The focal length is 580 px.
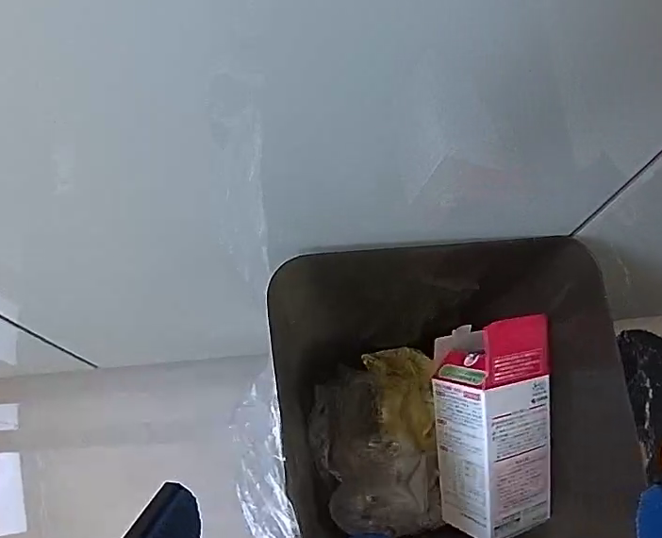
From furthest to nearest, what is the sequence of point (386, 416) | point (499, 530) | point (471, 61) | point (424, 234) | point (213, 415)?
point (213, 415) > point (386, 416) > point (499, 530) > point (424, 234) > point (471, 61)

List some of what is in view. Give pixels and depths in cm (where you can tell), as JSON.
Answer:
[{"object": "carton", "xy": [498, 429], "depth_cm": 34.6}, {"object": "bin", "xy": [319, 326]}]

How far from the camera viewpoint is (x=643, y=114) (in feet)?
0.66

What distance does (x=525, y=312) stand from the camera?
0.38 m

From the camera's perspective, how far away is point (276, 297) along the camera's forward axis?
0.30 metres

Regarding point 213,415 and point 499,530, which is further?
point 213,415

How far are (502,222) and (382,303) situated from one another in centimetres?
10.9

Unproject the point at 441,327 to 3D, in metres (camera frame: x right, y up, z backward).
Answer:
(0.083, -0.044, -0.430)

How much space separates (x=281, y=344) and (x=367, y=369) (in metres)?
0.17

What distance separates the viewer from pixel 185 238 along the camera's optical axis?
0.29m

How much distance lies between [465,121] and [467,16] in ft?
0.19

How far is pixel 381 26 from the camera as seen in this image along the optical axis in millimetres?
155

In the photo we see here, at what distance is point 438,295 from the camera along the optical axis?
38.1cm

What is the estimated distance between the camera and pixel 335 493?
43.3cm

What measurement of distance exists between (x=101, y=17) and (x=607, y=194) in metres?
0.25

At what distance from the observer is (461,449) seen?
1.193ft

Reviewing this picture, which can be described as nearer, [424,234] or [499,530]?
[424,234]

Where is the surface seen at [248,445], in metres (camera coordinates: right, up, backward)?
(-0.067, -0.134, -0.433)
